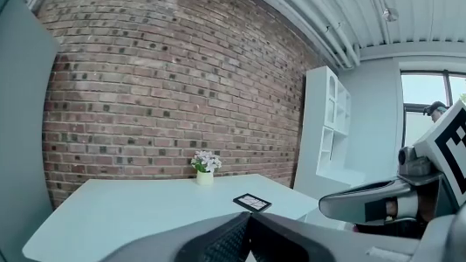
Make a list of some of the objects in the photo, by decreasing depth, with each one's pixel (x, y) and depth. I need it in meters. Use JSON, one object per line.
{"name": "white shelf cabinet", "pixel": [321, 171], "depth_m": 1.337}
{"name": "potted flower plant", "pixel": [205, 162], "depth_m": 0.715}

